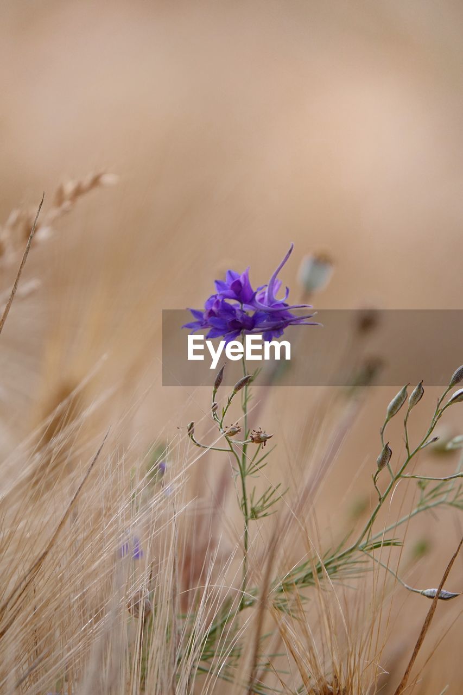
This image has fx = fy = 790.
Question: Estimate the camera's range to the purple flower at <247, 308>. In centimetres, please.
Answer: Seen from the camera, the purple flower at <247, 308> lies at a depth of 24.7 cm.

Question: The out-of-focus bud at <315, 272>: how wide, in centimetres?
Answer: Edge to edge, the out-of-focus bud at <315, 272> spans 1.4 cm.

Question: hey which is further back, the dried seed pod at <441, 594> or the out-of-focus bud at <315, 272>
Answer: Ranking the dried seed pod at <441, 594> and the out-of-focus bud at <315, 272> by depth, the farther comes out as the out-of-focus bud.

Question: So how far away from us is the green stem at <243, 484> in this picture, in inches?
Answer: From the lens, the green stem at <243, 484> is about 9.4 in away.

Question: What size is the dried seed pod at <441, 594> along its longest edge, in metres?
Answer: End to end, the dried seed pod at <441, 594> spans about 0.011 m.

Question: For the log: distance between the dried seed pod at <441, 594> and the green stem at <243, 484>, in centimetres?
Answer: The straight-line distance between the dried seed pod at <441, 594> and the green stem at <243, 484> is 6.4 cm.

